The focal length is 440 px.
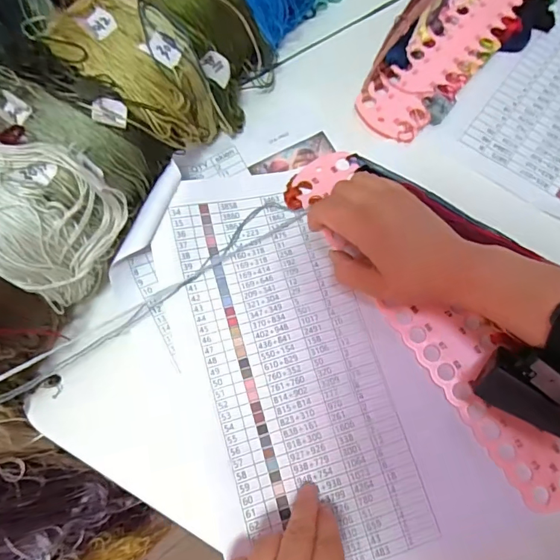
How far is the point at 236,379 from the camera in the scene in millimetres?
309

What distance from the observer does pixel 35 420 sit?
31.9 cm

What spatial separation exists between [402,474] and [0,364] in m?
0.251

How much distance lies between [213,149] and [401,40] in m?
0.180

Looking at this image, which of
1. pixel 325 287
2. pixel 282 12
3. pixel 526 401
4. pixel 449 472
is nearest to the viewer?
pixel 526 401

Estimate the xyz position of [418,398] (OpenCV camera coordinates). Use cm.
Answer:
(9.5, 8.1, 29.1)

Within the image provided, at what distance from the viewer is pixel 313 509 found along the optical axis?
0.261 m

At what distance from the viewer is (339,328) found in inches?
12.38

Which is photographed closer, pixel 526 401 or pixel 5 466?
pixel 526 401

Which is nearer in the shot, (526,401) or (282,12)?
(526,401)

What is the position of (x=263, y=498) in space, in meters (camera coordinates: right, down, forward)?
(-0.009, 0.140, 0.283)

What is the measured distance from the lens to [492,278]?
0.271 m

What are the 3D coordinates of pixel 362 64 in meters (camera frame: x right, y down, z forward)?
(0.071, -0.181, 0.375)

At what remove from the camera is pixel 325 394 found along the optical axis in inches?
11.76

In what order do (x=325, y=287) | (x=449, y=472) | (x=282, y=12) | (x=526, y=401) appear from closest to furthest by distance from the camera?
(x=526, y=401) → (x=449, y=472) → (x=325, y=287) → (x=282, y=12)

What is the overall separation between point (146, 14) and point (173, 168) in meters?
0.094

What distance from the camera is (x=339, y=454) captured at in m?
0.286

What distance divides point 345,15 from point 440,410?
13.65 inches

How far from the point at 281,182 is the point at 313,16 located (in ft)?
0.557

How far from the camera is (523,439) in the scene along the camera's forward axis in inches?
10.77

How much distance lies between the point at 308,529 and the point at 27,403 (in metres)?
0.208

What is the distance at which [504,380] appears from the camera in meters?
0.250

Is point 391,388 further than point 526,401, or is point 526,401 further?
point 391,388
